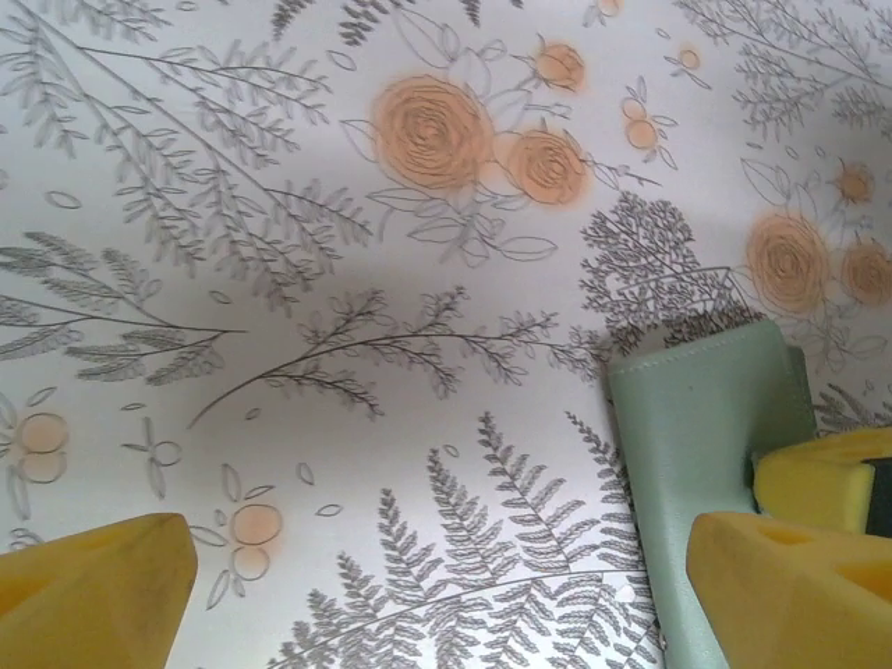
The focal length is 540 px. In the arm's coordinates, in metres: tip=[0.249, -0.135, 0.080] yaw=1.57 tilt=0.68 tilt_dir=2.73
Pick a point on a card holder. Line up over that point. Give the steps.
Card holder: pixel (704, 446)
Spot straight below the gripper: (388, 491)
Error right in the image ≈ 0.101 m
Error up in the image ≈ 0.010 m
Image right, in the arm's axes = (cos(yaw), sin(yaw)) = (cos(1.57), sin(1.57)) = (0.001, 1.000)
Image up, in the arm's axes = (-sin(yaw), cos(yaw)) = (-1.000, 0.001)
Move = error right · image right + error up · image up = 0.101 · (0.001, 1.000) + 0.010 · (-1.000, 0.001) = (-0.010, 0.101) m
Goal = tip + move = (0.249, -0.135) + (-0.010, 0.101) = (0.239, -0.034) m
Length of the move = √((-0.010)² + 0.101²) = 0.101 m
Already lined up (within 0.02 m)? 0.101 ≥ 0.02, so no
